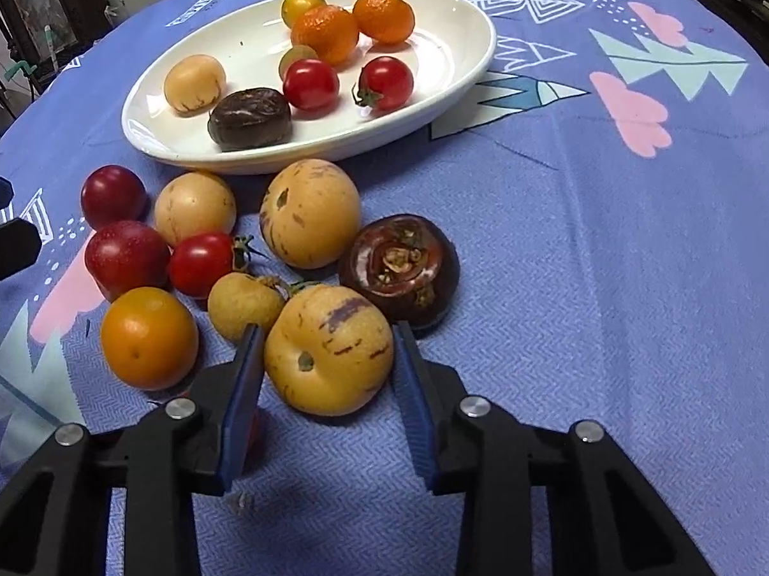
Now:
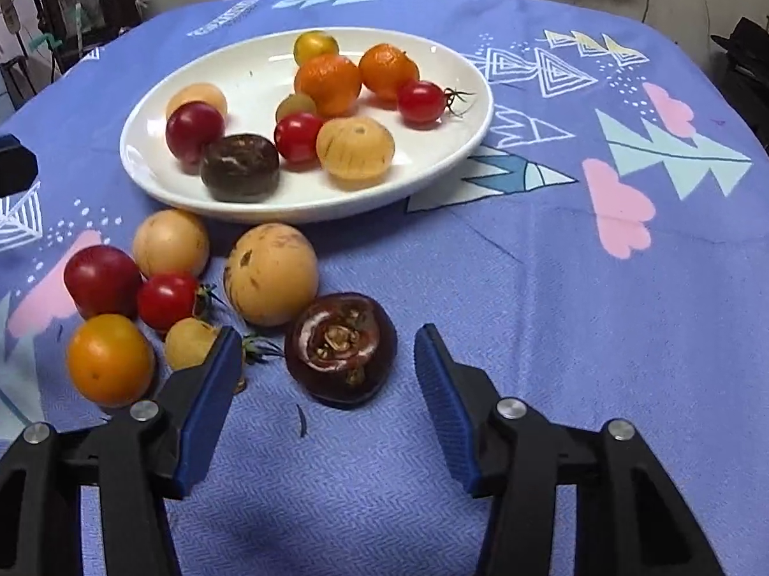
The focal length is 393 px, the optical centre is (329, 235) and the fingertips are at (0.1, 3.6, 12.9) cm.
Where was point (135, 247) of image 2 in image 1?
[157, 217]
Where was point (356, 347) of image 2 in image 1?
[419, 266]
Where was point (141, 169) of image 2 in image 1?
[149, 140]
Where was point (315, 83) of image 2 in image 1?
[314, 32]
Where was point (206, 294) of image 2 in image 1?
[244, 246]
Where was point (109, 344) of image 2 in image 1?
[146, 318]
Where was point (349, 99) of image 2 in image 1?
[349, 46]
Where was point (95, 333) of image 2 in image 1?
[129, 310]
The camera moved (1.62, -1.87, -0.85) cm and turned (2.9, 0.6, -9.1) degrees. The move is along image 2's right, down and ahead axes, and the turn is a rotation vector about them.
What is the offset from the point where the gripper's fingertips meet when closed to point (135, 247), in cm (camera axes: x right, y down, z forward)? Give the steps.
Match in image 1: (157, 217)
Lens distortion: too large to triangulate
Depth ≈ 17.8 cm
Right of the camera ≈ -9.6 cm
Down from the camera ≈ 0.6 cm
From the fingertips = (right, down, depth) − fingertips = (-9.6, 0.6, 17.8) − (0.1, 3.6, 12.9) = (-9.7, -3.0, 4.9) cm
Between the fingers? no
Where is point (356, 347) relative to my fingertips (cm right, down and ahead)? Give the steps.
Match in image 1: (419, 266)
Lens distortion: small
With the camera's turn undone = (419, 266) rotated by (-2.9, -0.6, 9.1) degrees = (408, 300)
Parallax in x = 408 − 356 = 52 px
Pixels from centre = 408 − 329 = 79 px
Depth = (focal length × move right − pixels from centre × move ahead) / parallax = (393 × 1.62 − 79 × (-0.85)) / 52 = (636.66 − (-67.15)) / 52 = 703.81 / 52 = 13.5 cm
Right of the camera ≈ 0.9 cm
Down from the camera ≈ 4.0 cm
From the fingertips = (right, down, depth) − fingertips = (0.9, 4.0, 13.5) − (0.1, 3.6, 12.9) = (0.8, 0.4, 0.6) cm
Between the fingers? yes
